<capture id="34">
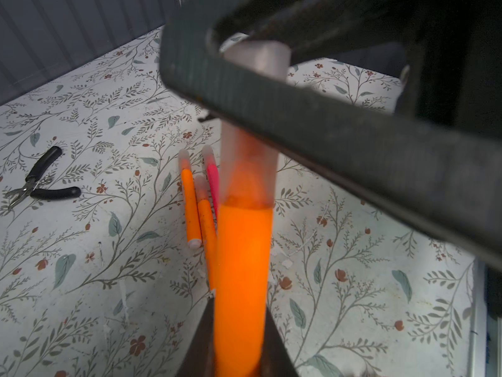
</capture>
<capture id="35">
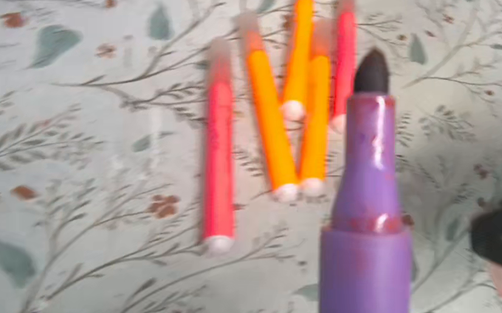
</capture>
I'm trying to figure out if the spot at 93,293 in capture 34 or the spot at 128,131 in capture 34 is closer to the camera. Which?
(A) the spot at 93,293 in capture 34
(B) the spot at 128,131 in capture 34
(A) the spot at 93,293 in capture 34
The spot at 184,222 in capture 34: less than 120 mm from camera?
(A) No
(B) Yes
(A) No
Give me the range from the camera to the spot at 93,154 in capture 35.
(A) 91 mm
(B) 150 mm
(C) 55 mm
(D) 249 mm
(D) 249 mm
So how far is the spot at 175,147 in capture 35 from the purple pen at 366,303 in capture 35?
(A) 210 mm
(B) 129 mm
(A) 210 mm
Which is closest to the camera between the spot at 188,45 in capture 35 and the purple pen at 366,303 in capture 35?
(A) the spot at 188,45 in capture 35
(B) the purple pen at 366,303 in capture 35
(B) the purple pen at 366,303 in capture 35
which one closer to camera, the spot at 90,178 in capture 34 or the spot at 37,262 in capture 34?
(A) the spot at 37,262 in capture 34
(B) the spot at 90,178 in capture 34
(A) the spot at 37,262 in capture 34
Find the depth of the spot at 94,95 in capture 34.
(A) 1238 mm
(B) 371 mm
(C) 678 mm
(B) 371 mm
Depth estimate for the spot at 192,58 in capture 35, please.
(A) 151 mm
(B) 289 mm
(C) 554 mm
(B) 289 mm
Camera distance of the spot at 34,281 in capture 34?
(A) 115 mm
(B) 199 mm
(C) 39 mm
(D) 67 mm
(B) 199 mm
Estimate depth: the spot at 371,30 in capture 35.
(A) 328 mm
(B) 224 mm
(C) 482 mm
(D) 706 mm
(A) 328 mm
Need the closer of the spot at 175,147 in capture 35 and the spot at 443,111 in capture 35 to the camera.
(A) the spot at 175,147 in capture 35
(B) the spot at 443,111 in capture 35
(A) the spot at 175,147 in capture 35
